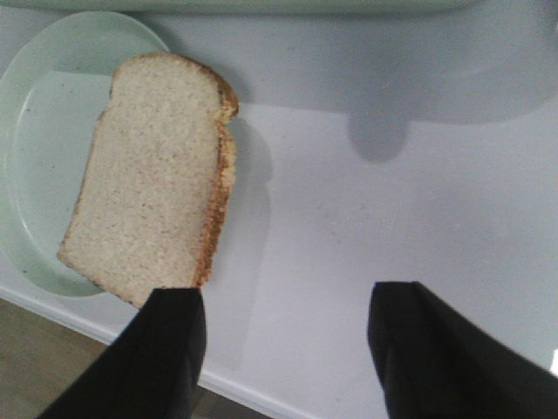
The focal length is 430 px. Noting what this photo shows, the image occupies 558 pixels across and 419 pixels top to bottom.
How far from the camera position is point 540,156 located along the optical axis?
0.194 meters

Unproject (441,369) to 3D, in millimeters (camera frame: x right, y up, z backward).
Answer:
(29, -30, -77)

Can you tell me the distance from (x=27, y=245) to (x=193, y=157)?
0.171m

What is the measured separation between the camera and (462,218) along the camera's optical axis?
20.5 cm

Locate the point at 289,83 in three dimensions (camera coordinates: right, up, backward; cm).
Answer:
(0.8, 6.6, -24.6)

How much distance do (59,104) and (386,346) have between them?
1.006ft

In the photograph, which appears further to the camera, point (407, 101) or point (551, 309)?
point (407, 101)

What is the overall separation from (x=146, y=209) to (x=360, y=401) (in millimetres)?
153

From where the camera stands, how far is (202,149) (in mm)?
225

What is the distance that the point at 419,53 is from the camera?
218 millimetres

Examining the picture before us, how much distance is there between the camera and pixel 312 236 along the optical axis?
0.770 feet

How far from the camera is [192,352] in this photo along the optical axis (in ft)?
0.321

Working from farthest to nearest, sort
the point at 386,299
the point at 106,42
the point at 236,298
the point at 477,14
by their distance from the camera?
the point at 106,42
the point at 236,298
the point at 477,14
the point at 386,299

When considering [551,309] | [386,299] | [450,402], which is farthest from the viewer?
[551,309]

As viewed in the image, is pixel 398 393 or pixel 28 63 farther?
pixel 28 63

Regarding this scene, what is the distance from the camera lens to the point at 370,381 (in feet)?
0.717

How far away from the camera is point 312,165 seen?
0.237m

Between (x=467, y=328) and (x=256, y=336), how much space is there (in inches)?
7.06

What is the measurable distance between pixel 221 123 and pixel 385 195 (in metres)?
0.092

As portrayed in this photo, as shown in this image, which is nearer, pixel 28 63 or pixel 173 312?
pixel 173 312

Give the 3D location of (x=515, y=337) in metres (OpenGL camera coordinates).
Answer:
(0.107, -0.062, -0.194)

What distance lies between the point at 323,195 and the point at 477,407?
170mm

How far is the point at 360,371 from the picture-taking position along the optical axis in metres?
0.221
